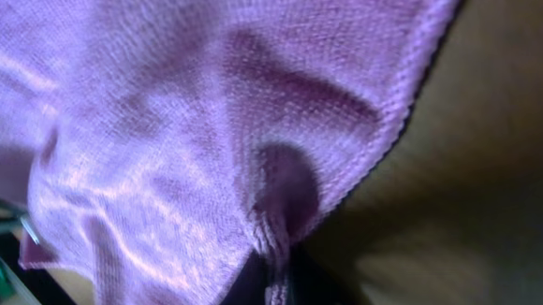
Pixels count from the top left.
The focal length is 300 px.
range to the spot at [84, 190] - 149 millimetres.
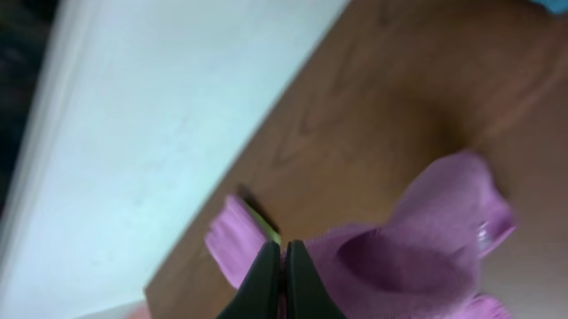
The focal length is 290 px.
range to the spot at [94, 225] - 680 millimetres.
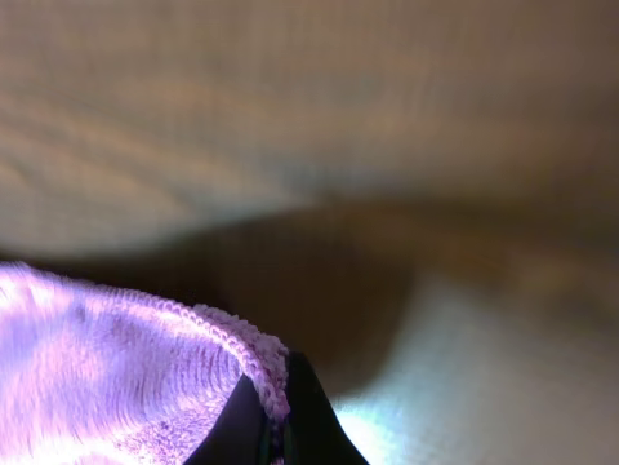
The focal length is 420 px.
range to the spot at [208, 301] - 145 millimetres.
